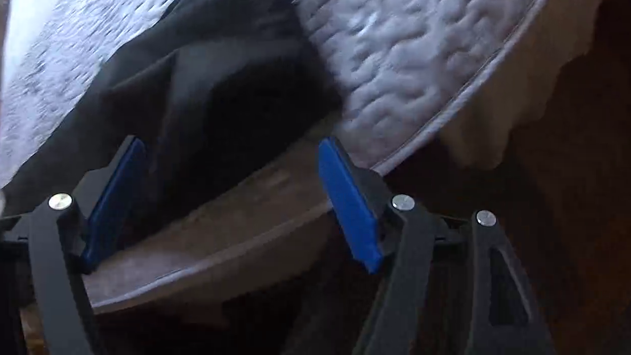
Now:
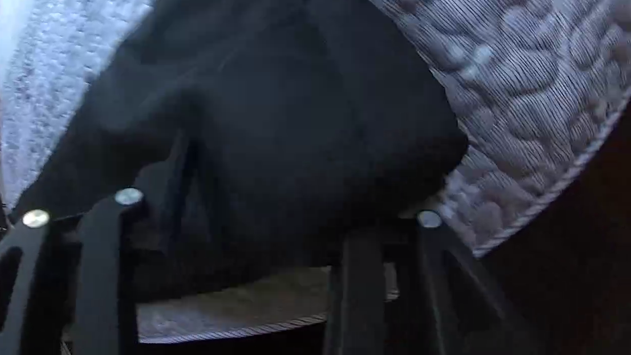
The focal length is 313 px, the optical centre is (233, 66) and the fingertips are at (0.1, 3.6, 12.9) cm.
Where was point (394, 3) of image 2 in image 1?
out of view
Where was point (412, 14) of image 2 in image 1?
[326, 4]
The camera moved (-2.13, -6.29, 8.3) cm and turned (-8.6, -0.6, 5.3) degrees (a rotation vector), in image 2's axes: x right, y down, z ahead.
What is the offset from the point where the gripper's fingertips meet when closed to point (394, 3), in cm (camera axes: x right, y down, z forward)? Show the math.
Match in image 1: out of view, so can't triangulate
Depth ~ 14.1 cm
Right of the camera ~ 8.2 cm
Down from the camera ~ -3.2 cm
From the fingertips = (right, down, depth) - fingertips = (8.2, -3.2, 14.1) - (0.1, 3.6, 12.9) = (8.1, -6.8, 1.2) cm
If I closed now, would that point be between the fingertips? no
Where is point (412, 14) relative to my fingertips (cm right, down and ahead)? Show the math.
Match in image 1: (326, 4)
Lens distortion: too large to triangulate
Depth ~ 13.5 cm
Right of the camera ~ 8.9 cm
Down from the camera ~ -2.6 cm
From the fingertips = (right, down, depth) - fingertips = (8.9, -2.6, 13.5) - (0.1, 3.6, 12.9) = (8.8, -6.2, 0.6) cm
If I closed now, would that point be between the fingertips? no
